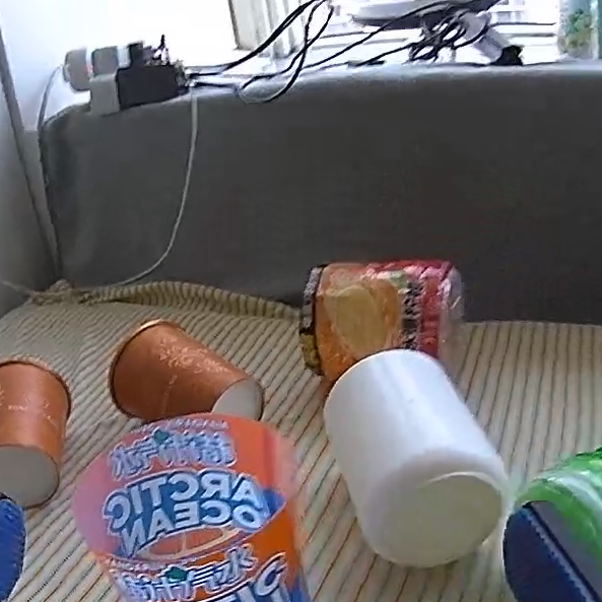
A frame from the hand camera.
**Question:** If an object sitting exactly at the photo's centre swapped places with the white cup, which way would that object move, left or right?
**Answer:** right

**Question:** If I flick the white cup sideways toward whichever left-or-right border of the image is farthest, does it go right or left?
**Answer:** left

